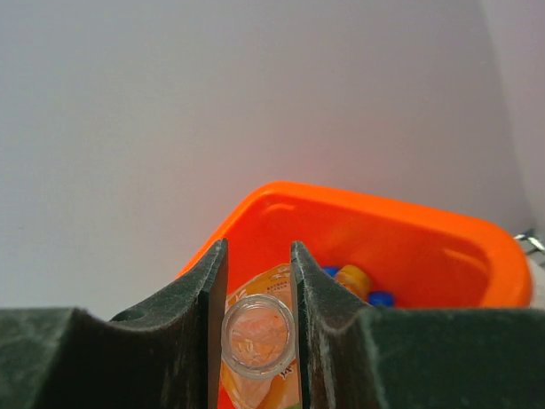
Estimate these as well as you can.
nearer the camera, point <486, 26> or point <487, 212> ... Point <486, 26>.
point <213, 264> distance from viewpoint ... 4.6 in.
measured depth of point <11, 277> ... 19.8 in.
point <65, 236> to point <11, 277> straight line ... 4.5 in.
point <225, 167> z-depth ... 17.9 in.
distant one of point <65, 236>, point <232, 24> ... Point <65, 236>.
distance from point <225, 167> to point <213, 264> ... 13.7 in.
